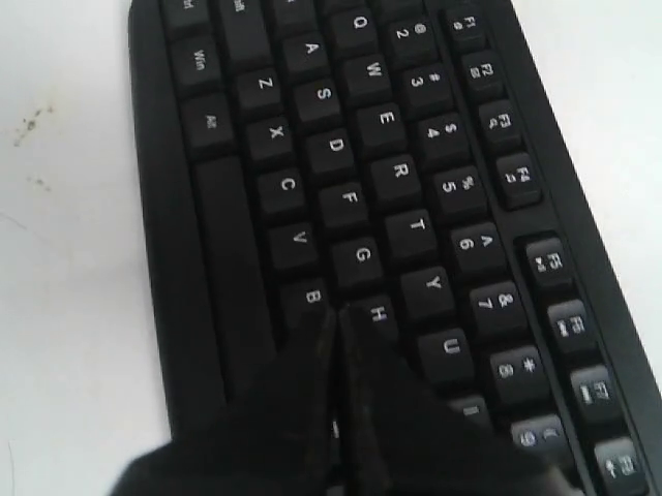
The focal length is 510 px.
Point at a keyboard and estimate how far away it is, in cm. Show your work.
Pixel: (341, 155)
Edges: (148, 248), (603, 248)
Size in the image = 603 − 148 = 455 px
Physical size ≈ 14.8 cm
Depth = focal length × physical size ÷ size in the image = 510 × 14.8 ÷ 455 = 16.6 cm
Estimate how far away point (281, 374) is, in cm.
8.3
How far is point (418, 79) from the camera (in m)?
0.175
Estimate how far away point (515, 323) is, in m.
0.154
